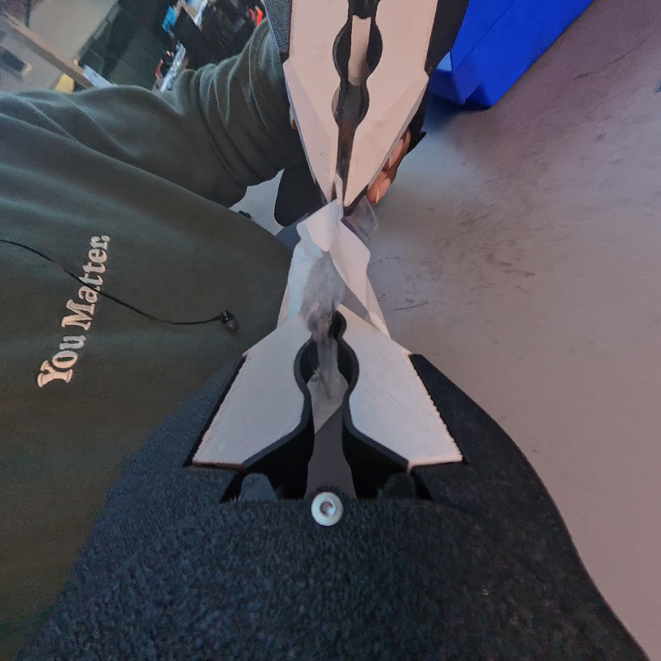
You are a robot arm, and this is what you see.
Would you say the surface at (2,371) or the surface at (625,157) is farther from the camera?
surface at (2,371)
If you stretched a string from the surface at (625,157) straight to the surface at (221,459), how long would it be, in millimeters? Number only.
239
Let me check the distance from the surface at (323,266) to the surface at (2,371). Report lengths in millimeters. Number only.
224
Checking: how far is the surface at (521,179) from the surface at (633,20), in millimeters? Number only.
105
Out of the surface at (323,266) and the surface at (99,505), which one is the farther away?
surface at (99,505)
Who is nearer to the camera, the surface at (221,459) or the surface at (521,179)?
surface at (221,459)
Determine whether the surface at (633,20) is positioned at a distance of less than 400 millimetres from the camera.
yes
